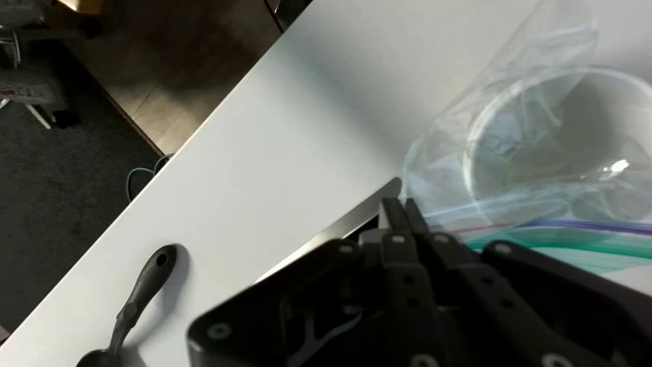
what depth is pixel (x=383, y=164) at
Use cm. Approx. 32.4 centimeters
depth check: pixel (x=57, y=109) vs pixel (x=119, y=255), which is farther Pixel (x=57, y=109)
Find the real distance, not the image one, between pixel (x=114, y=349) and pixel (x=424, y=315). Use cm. Approx. 52.1 centimeters
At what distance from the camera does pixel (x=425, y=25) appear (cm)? Approx. 27.7 centimeters
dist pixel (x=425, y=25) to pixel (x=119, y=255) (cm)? Approx. 41.4 centimeters
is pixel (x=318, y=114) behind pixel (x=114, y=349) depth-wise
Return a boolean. False
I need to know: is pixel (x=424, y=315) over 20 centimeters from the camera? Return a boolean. False
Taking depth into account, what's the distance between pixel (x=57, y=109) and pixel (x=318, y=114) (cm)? Approx. 133.4 centimeters
